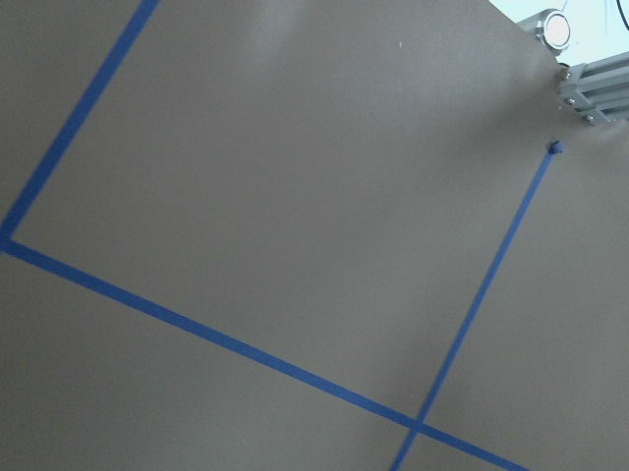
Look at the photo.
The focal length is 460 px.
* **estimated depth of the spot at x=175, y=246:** 14 inches.
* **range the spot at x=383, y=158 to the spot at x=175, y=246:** 8 inches.
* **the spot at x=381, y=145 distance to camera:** 16 inches.
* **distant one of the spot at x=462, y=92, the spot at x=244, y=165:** The spot at x=462, y=92.
